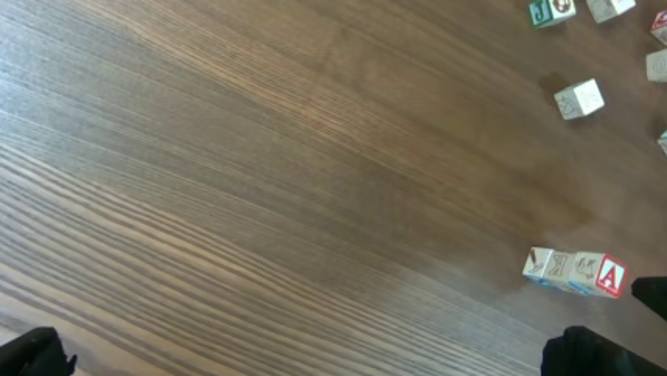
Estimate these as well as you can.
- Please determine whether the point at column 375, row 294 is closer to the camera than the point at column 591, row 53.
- yes
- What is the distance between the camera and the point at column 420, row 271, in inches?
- approx. 18.9 in
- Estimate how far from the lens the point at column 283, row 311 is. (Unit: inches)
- approx. 17.2 in
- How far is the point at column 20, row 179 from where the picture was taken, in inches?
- approx. 14.8 in
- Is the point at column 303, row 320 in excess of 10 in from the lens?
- yes
